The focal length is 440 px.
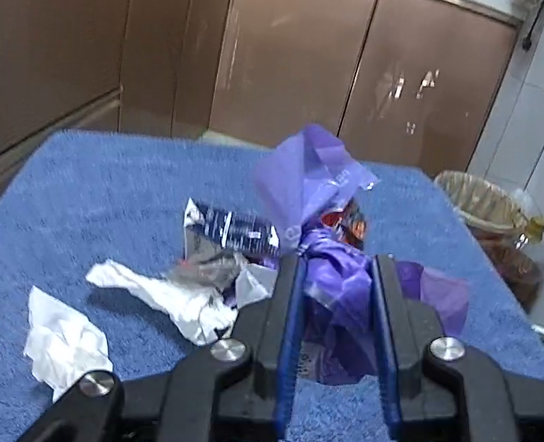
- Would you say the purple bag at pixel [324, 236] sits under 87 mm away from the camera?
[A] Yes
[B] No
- B
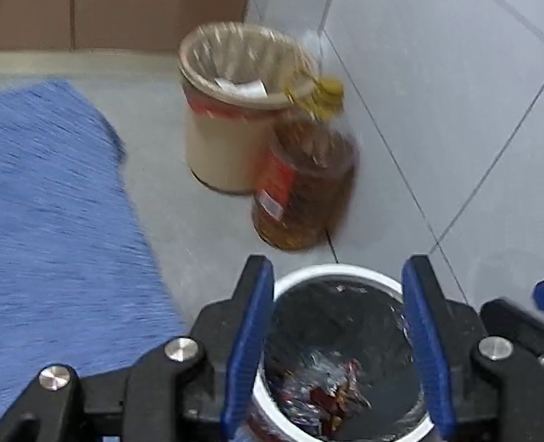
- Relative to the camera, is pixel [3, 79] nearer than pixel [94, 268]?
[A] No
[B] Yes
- A
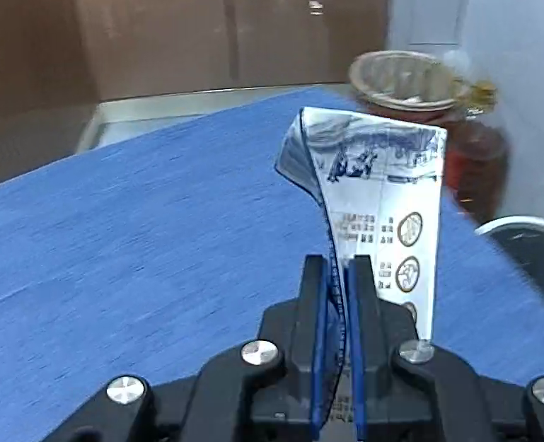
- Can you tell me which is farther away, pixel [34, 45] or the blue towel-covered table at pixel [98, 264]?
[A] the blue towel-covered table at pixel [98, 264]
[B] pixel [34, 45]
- B
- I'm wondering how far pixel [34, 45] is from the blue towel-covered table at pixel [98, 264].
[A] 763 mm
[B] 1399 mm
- A
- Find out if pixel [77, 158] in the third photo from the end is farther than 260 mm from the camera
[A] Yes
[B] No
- A
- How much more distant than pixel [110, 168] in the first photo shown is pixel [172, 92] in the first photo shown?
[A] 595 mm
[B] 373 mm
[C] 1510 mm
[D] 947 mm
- A
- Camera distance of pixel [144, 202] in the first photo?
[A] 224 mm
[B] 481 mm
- B
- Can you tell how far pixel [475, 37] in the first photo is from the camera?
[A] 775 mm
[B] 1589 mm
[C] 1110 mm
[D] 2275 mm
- C
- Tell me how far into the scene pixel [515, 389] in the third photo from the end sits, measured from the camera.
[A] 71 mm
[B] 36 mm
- A
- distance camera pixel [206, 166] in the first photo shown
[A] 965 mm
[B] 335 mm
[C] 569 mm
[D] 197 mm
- C
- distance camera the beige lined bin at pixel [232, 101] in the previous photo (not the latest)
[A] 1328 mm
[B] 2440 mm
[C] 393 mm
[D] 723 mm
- D
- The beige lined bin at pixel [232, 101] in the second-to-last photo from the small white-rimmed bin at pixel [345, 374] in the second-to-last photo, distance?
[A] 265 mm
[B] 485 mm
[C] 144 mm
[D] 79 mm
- B
